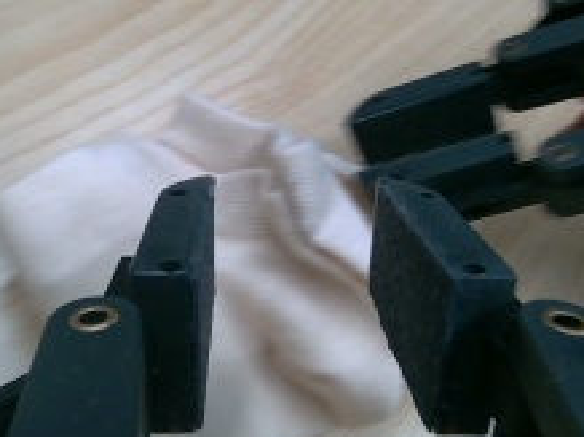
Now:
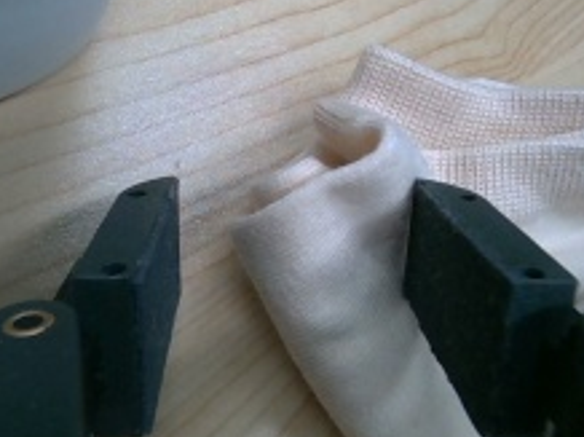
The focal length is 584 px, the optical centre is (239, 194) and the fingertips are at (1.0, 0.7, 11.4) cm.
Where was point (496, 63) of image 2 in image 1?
[278, 93]
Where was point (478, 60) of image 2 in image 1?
[261, 95]
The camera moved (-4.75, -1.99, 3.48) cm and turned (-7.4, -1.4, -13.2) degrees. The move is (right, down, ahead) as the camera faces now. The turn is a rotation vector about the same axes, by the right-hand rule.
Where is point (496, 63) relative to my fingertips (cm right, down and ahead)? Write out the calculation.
Same point in image 1: (278, 93)
Lens distortion: small
Corrected for the turn = (278, 93) rotated by (7.4, 1.4, 13.2) degrees = (325, 27)
Shift in x = 325 - 496 = -171 px
Pixels from centre = 325 - 239 = 86 px
Depth = (focal length · move right - pixels from centre · move ahead) / shift = (584 · (-4.75) - 86 · 3.48) / (-171) = (-2774 - 299.28) / (-171) = -3073.28 / (-171) = 18.0 cm
Right of the camera = (x - centre x) · depth / focal length = (496 - 239) · 18.0 / 584 = 7.9 cm
Down from the camera = (y - centre y) · depth / focal length = (63 - 194) · 18.0 / 584 = -4.0 cm
From the fingertips = (right, down, depth) - fingertips = (7.9, -4.0, 18.0) - (1.0, 0.7, 11.4) = (6.9, -4.7, 6.6) cm
Between the fingers? no
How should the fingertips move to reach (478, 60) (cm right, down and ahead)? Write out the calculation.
Same point in image 1: (261, 95)
Lens distortion: small
Corrected for the turn = (261, 95) rotated by (7.4, 1.4, 13.2) degrees = (308, 25)
Shift in x = 308 - 478 = -170 px
Pixels from centre = 308 - 239 = 69 px
Depth = (focal length · move right - pixels from centre · move ahead) / shift = (584 · (-4.75) - 69 · 3.48) / (-170) = (-2774 - 240.12) / (-170) = -3014.12 / (-170) = 17.7 cm
Right of the camera = (x - centre x) · depth / focal length = (478 - 239) · 17.7 / 584 = 7.2 cm
Down from the camera = (y - centre y) · depth / focal length = (60 - 194) · 17.7 / 584 = -4.1 cm
From the fingertips = (right, down, depth) - fingertips = (7.2, -4.1, 17.7) - (1.0, 0.7, 11.4) = (6.2, -4.8, 6.3) cm
Between the fingers? no
